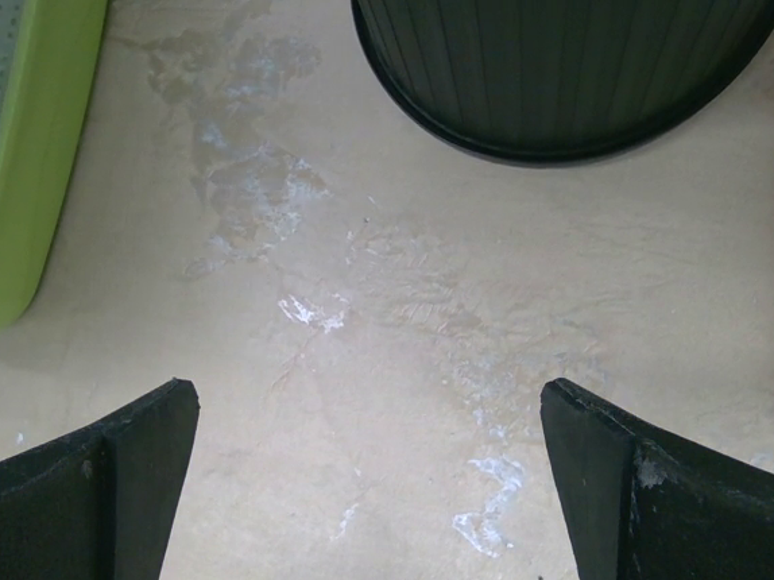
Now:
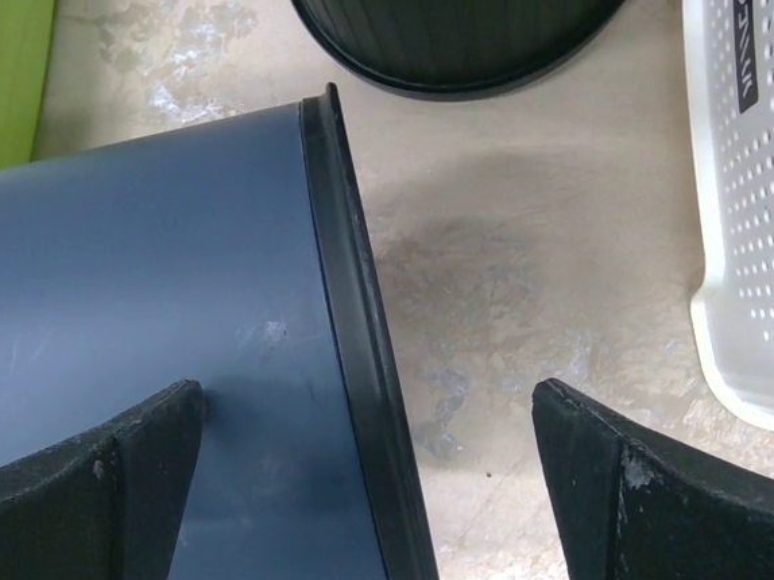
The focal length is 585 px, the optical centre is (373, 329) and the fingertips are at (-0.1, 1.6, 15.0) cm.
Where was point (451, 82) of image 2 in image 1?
[533, 149]
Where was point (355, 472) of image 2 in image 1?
out of view
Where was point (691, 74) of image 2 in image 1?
out of view
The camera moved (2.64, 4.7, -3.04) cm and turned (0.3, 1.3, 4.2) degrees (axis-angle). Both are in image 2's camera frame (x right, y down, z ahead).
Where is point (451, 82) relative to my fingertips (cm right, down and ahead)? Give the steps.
In image 1: (533, 149)
Lens distortion: small
Corrected for the turn = (533, 149) rotated by (-0.3, -1.3, -4.2) degrees = (505, 143)
Parallax in y = 143 - 82 = 61 px
Pixels from centre = 143 - 329 = -186 px
Depth = (focal length * move down - pixels from centre * move ahead) / parallax = (585 * 4.7 - (-186) * (-3.04)) / 61 = (2749.5 - 565.44) / 61 = 2184.06 / 61 = 35.8 cm
Right of the camera = (x - centre x) * depth / focal length = (451 - 373) * 35.8 / 585 = 4.8 cm
Down from the camera = (y - centre y) * depth / focal length = (82 - 329) * 35.8 / 585 = -15.1 cm
Offset = (right, down, depth) - fingertips = (4.8, -15.1, 35.8) - (-0.1, 1.6, 15.0) = (4.9, -16.7, 20.8) cm
Is that point where the fingertips would close? no
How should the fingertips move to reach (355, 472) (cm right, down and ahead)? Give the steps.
In image 1: out of view, so can't triangulate
Estimated depth ≈ 14.2 cm
Right of the camera = (x - centre x) * depth / focal length = (355 - 373) * 14.2 / 585 = -0.4 cm
Down from the camera = (y - centre y) * depth / focal length = (472 - 329) * 14.2 / 585 = 3.5 cm
Offset = (right, down, depth) - fingertips = (-0.4, 3.5, 14.2) - (-0.1, 1.6, 15.0) = (-0.3, 1.9, -0.8) cm
Is that point where the fingertips would close? yes
